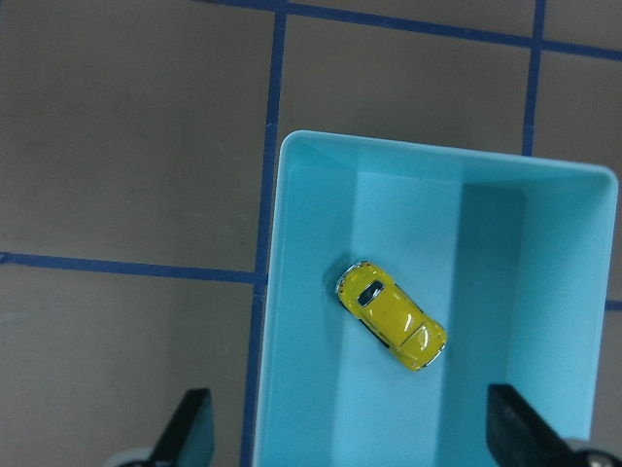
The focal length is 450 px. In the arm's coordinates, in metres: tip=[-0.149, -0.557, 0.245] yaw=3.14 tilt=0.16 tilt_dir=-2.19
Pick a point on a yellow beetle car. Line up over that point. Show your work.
Yellow beetle car: pixel (367, 292)
Spot straight below the gripper: (301, 305)
Gap right in the image ≈ 0.053 m
Gap up in the image ≈ 0.013 m
Image right, in the arm's axes = (cos(yaw), sin(yaw)) = (cos(3.14), sin(3.14)) = (-1.000, 0.002)
Image up, in the arm's axes = (-sin(yaw), cos(yaw)) = (-0.002, -1.000)
Move = gap right × image right + gap up × image up = 0.053 × (-1.000, 0.002) + 0.013 × (-0.002, -1.000) = (-0.053, -0.013) m
New position = tip + move = (-0.149, -0.557) + (-0.053, -0.013) = (-0.202, -0.570) m
Length of the move = √((-0.053)² + (-0.013)²) = 0.055 m
Lined up before moving (within 0.02 m)? 0.055 ≥ 0.02, so no
